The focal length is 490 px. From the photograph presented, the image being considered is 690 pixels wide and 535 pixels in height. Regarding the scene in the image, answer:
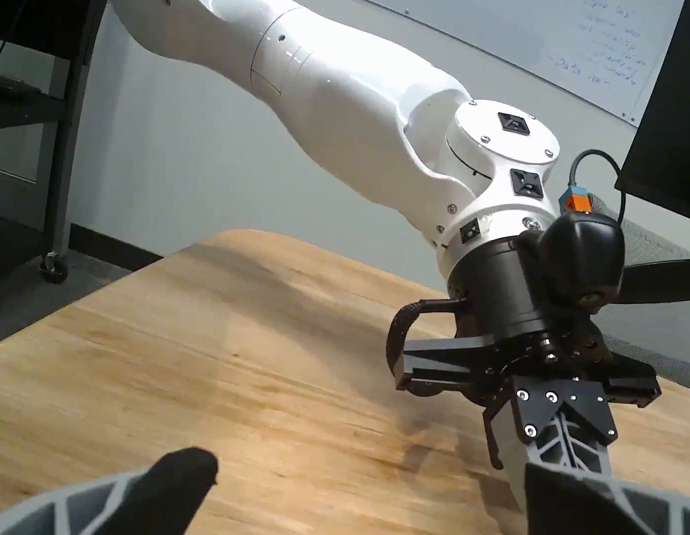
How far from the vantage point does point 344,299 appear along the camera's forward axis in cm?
48.9

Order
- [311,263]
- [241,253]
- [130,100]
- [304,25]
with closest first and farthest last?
[304,25] < [241,253] < [311,263] < [130,100]

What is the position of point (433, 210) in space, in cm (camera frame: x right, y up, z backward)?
(5.8, 3.9, -32.6)

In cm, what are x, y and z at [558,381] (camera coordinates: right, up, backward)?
(10.2, -5.3, -22.3)

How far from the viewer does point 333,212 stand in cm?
188.0

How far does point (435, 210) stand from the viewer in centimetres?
32.5

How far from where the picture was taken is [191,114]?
1796mm

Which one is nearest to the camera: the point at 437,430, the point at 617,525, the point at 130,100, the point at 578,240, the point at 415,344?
the point at 617,525

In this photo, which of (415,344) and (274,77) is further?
(274,77)

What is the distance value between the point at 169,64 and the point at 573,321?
72.74 inches

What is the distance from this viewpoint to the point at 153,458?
0.216 m

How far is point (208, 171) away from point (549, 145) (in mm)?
1686

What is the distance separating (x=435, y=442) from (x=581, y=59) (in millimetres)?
1766

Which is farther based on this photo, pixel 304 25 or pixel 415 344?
pixel 304 25

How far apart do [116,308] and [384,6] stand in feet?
5.295

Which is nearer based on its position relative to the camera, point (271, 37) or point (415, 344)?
point (415, 344)

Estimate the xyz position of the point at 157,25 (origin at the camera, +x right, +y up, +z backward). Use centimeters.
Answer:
(-14.5, 18.9, -37.9)

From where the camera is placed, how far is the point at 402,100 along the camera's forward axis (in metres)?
0.329

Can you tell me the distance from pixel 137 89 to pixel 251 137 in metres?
0.445

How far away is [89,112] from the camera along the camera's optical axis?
180.2 centimetres

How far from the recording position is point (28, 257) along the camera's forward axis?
154.5 cm

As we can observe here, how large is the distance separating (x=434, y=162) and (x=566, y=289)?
158 millimetres

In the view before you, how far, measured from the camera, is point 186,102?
70.21 inches
